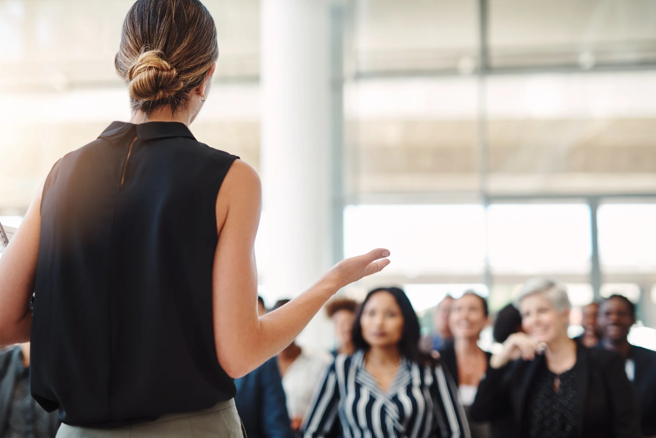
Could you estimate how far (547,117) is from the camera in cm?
680

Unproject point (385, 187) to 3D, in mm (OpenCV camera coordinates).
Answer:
(609, -334, 6916)

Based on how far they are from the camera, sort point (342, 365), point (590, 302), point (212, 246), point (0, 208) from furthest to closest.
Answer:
point (0, 208), point (590, 302), point (342, 365), point (212, 246)

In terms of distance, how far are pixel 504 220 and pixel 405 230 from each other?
1.00m

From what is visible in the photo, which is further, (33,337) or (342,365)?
(342,365)

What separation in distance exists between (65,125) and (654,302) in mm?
6534

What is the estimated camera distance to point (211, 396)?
2.90 feet

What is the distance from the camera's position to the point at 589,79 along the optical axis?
6.81m

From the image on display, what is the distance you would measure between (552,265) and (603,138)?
1434mm

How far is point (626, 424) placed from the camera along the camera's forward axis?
291 cm

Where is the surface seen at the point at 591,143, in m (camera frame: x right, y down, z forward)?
(2.68, -0.76, 6.73)

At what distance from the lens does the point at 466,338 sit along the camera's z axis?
14.1 feet

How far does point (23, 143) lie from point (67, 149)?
0.47 meters

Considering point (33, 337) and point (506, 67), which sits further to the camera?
point (506, 67)

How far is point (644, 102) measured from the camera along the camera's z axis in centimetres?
677

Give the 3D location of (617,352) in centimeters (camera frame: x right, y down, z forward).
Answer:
(135, 62, 308)

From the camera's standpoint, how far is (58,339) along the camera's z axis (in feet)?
2.86

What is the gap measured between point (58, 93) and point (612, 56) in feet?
20.0

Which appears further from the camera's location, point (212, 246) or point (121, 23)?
point (121, 23)

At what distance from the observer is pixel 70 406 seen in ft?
2.82

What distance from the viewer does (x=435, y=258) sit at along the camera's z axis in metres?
6.56

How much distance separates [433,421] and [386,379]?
29cm

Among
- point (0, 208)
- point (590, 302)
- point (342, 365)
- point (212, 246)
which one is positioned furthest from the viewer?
point (0, 208)
